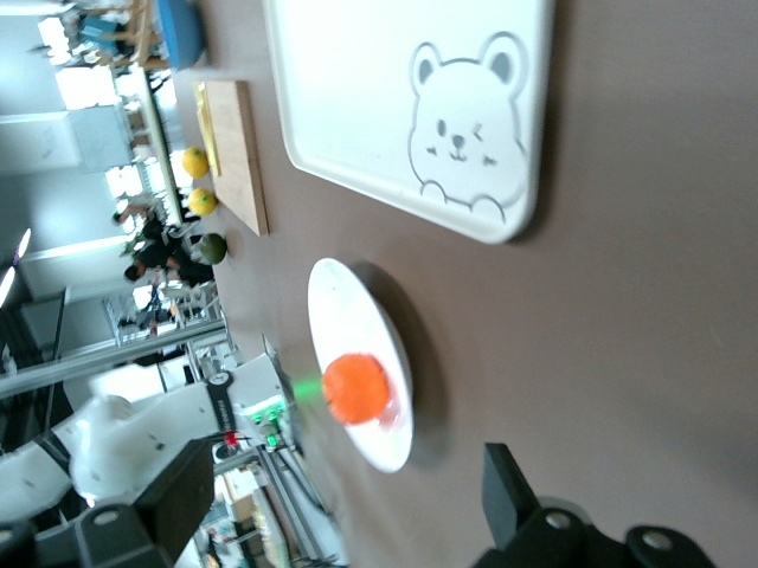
**At a 0.03 m opening, is the orange at <353, 383> narrow enough for the gripper fingers?**
no

**So if the plate at <348, 322> were to go to where the orange at <353, 383> is, what's that move in the camera's left/right, up/down and forward/back? No need to be exact.**
right by 0.01 m, down by 0.05 m and back by 0.07 m

